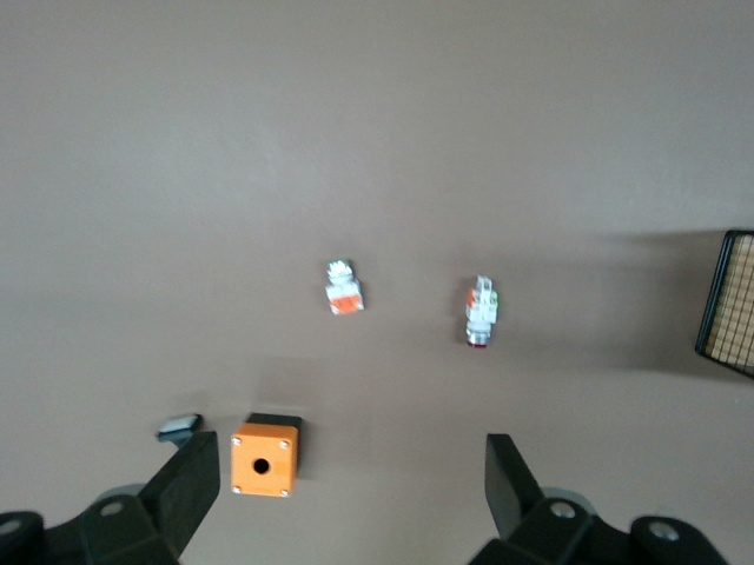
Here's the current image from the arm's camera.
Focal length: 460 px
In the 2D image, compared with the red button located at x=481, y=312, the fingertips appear lower.
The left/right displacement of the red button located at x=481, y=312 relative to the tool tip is 0.127 meters right.
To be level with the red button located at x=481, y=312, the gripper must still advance 0.373 meters.
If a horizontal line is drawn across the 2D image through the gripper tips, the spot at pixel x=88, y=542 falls below it.
